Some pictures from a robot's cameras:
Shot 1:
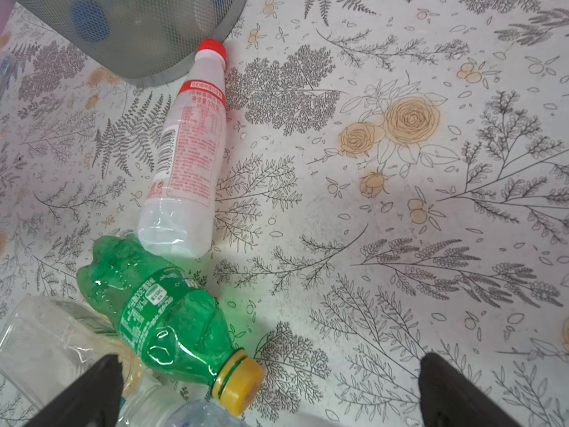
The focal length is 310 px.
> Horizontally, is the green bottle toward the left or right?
left
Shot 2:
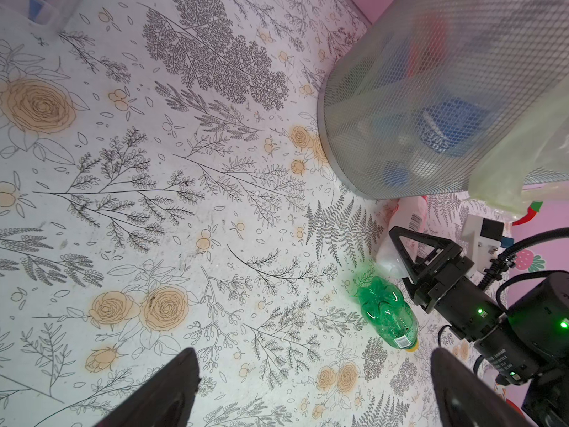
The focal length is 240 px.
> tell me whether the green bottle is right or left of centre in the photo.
right
